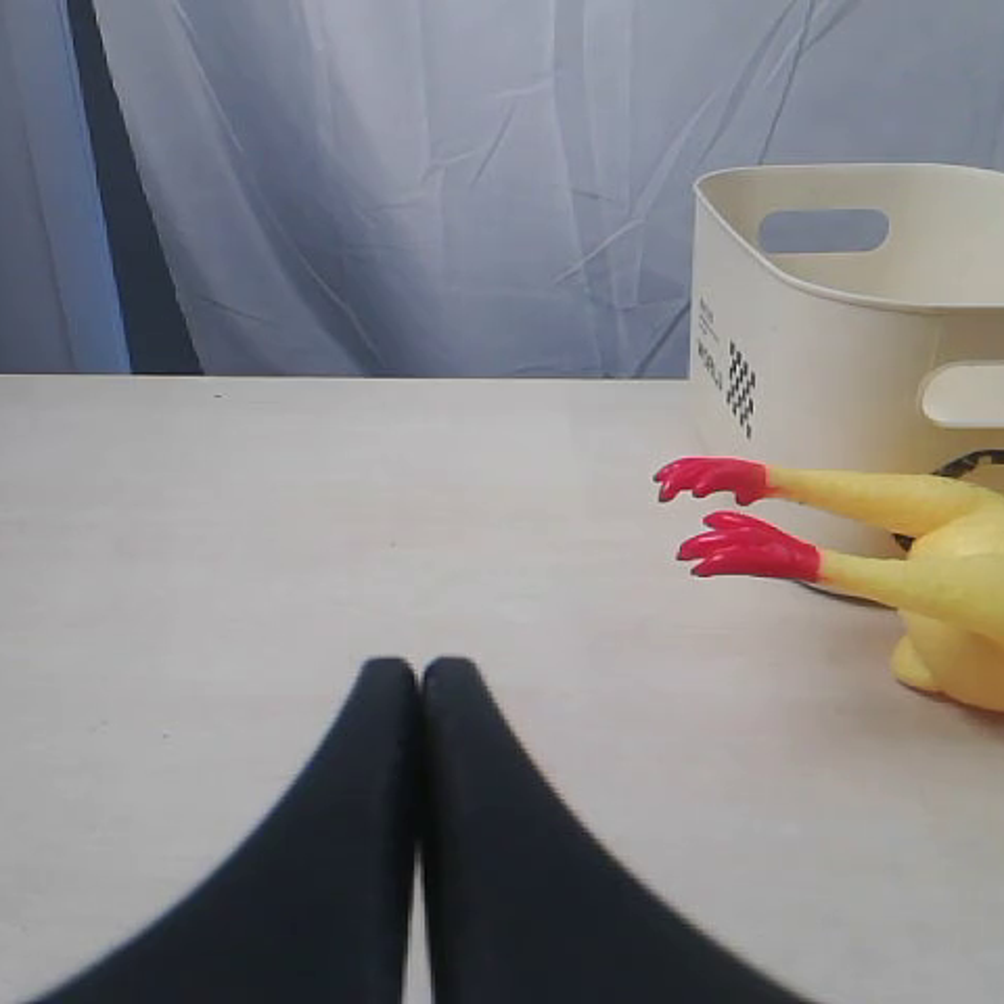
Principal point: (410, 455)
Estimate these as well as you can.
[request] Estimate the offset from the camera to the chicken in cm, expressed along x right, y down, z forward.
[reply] (19.4, 4.6, 35.2)
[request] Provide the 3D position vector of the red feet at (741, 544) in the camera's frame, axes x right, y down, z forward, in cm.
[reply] (11.3, 3.1, 35.3)
